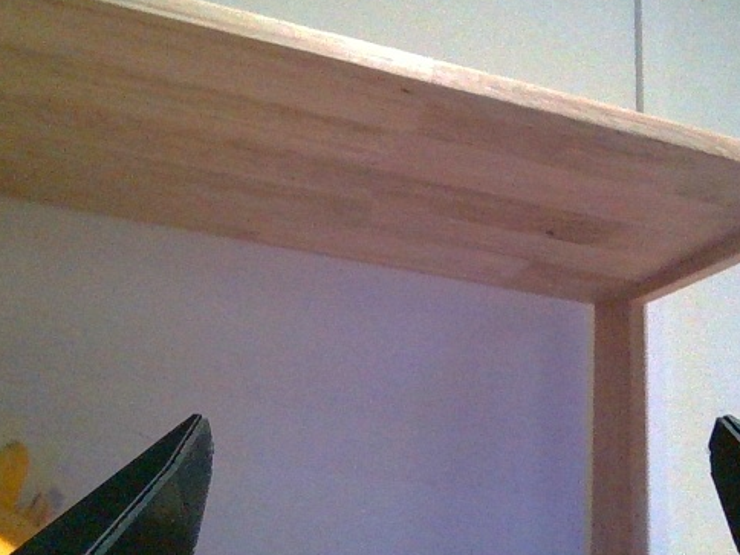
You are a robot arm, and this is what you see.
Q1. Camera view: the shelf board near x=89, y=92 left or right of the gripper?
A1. Left for the shelf board near x=89, y=92.

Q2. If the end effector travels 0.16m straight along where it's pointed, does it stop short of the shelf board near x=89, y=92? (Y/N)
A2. Y.

